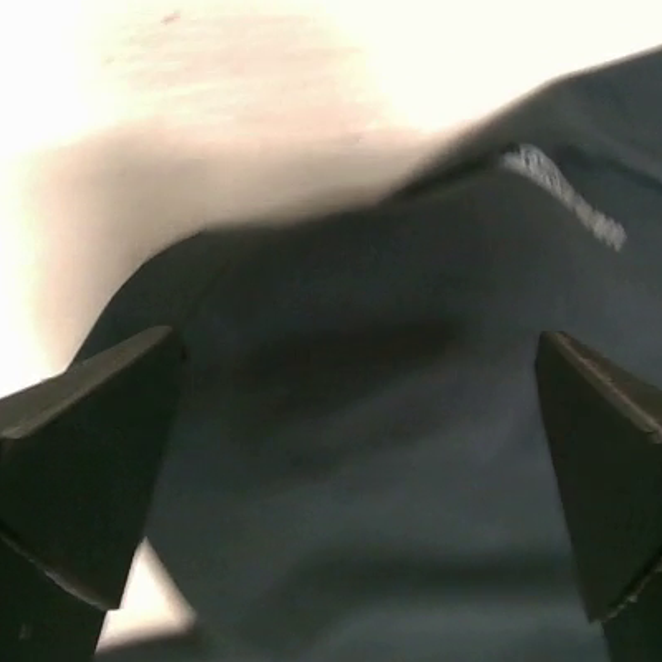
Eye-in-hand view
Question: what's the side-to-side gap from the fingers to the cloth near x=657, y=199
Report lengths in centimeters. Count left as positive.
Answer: -9.3

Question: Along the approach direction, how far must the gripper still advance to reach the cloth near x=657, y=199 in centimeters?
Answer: 6.7

